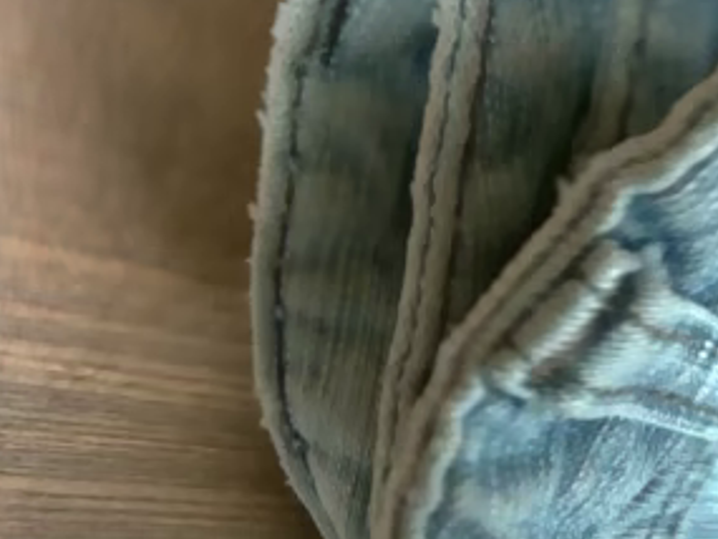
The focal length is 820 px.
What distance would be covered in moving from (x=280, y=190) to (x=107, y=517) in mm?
60

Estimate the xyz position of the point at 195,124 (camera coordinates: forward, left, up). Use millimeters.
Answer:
(108, 20, 18)

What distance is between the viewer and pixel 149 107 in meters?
0.105

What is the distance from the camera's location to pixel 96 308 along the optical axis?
11.4 centimetres

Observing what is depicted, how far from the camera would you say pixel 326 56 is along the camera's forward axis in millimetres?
104

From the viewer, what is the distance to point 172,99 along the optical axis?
10.6 cm

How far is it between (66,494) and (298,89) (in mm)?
70

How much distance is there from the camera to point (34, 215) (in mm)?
106

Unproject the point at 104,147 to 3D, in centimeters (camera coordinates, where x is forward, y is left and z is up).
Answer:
(10.6, 3.1, 1.5)

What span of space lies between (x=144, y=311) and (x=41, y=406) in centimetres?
2.0

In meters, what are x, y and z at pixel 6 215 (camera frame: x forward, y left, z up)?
(0.105, 0.042, 0.006)

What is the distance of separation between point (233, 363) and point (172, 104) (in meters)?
0.039

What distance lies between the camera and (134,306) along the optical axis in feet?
0.380

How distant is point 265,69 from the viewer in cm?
10.8

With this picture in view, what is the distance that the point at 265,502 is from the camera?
0.455 ft

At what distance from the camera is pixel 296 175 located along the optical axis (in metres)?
0.109
